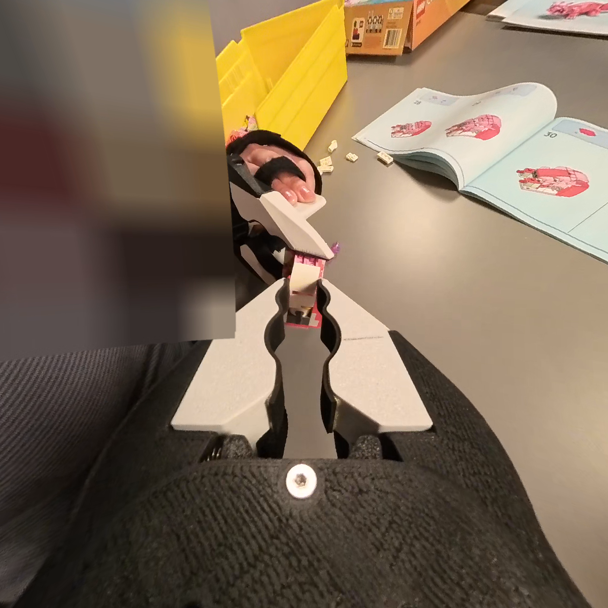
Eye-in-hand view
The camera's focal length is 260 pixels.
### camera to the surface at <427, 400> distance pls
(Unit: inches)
~2.8 in.

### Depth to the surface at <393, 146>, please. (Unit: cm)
~33.8 cm.

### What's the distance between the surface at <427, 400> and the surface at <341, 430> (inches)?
~1.0 in.

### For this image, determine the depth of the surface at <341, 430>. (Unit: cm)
~7.4 cm.

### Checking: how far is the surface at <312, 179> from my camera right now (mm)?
~246 mm.

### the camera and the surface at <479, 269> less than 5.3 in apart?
No.

